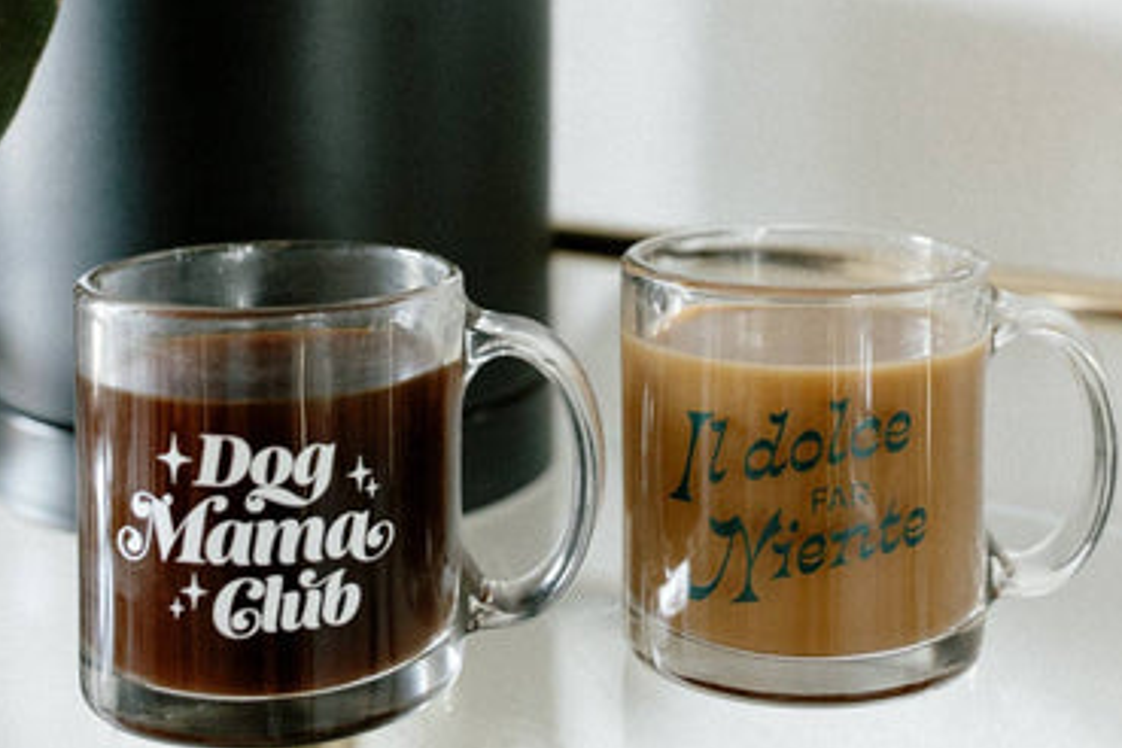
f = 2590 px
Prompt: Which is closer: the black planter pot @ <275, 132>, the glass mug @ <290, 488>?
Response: glass mug

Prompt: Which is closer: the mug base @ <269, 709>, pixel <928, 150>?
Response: mug base @ <269, 709>

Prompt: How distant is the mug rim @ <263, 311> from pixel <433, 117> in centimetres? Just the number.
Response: 13.4

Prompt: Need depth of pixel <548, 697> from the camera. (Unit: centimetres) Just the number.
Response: 60.4

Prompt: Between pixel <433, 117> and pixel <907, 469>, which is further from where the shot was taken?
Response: pixel <433, 117>

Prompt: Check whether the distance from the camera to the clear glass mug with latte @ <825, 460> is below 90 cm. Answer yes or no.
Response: yes

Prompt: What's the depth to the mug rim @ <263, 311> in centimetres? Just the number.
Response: 54.2

